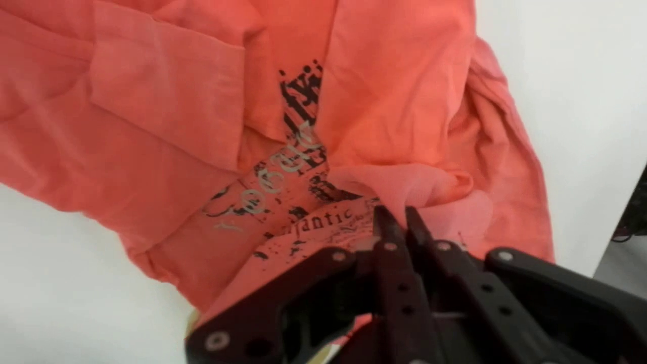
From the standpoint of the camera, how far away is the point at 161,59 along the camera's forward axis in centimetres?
25.3

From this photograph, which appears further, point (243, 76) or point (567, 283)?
point (243, 76)

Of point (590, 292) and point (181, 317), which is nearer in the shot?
point (590, 292)

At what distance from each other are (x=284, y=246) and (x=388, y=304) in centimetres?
25.1

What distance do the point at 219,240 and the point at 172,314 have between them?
0.13 m

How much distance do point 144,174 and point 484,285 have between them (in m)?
0.28

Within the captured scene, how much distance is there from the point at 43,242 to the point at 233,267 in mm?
172

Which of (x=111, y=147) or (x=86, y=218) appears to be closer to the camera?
(x=111, y=147)

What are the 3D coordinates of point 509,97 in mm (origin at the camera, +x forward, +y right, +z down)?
(275, 137, -63)

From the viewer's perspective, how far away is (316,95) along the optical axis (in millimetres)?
279

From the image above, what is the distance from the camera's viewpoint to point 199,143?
0.921ft

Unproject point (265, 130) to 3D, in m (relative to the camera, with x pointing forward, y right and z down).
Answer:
(0.289, -0.047, -0.040)

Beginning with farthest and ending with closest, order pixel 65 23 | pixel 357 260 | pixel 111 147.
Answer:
pixel 111 147
pixel 65 23
pixel 357 260

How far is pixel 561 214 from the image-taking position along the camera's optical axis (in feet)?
1.18

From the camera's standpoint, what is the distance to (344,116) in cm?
27.1

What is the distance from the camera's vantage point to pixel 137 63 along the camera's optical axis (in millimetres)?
255

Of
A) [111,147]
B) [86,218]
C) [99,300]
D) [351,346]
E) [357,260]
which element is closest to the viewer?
[351,346]

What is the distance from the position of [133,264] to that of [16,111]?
6.61 inches

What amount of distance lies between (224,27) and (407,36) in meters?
0.12

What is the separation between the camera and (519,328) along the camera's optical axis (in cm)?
8.1

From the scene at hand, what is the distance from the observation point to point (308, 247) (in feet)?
1.12

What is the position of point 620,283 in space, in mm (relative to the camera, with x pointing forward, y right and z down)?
(813, 648, 221)

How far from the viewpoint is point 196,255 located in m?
0.35
